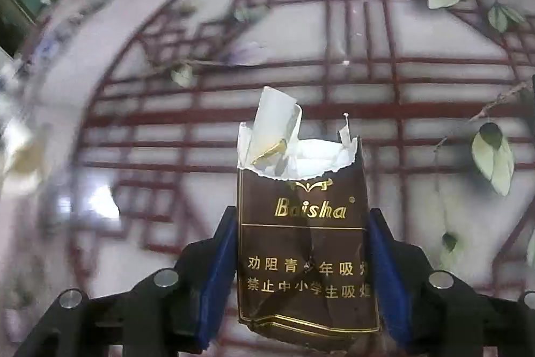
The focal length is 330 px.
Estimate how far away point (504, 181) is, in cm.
15.7
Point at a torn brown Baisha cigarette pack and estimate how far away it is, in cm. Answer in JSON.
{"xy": [306, 286], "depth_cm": 9.4}
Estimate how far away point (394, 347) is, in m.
0.131
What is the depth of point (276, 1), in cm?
25.2
